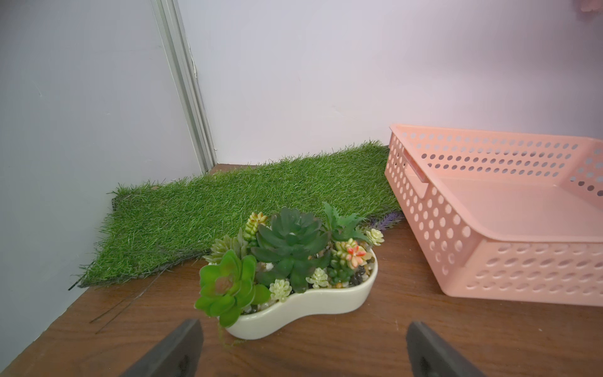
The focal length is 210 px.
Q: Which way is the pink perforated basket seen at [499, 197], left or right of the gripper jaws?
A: right
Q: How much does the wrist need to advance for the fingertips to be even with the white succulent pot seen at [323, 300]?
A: 7.5 cm
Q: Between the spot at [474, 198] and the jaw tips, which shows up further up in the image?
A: the spot at [474, 198]
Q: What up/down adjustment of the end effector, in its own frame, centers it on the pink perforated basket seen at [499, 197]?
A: down by 6.7 cm
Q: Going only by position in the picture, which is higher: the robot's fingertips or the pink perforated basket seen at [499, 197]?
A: the pink perforated basket seen at [499, 197]
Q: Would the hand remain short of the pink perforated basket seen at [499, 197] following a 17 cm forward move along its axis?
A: yes
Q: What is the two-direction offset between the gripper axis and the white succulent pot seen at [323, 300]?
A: right by 2.1 cm and down by 8.2 cm
